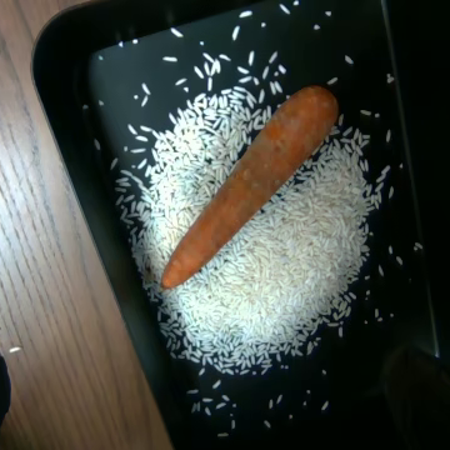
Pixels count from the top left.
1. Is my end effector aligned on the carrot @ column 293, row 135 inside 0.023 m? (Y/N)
N
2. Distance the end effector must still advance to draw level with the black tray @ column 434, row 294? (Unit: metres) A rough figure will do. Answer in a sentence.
Measured along the approach axis, the fingertips are short of the black tray @ column 434, row 294 by 0.14 m.
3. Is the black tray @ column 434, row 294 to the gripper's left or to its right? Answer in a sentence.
In the photo, the black tray @ column 434, row 294 is found to the right of the gripper.
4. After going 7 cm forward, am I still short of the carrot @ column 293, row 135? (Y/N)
Y
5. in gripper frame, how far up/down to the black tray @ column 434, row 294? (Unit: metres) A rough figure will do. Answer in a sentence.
The up/down move of the end effector in its own frame that lines it up with the black tray @ column 434, row 294 is 0.08 m down.
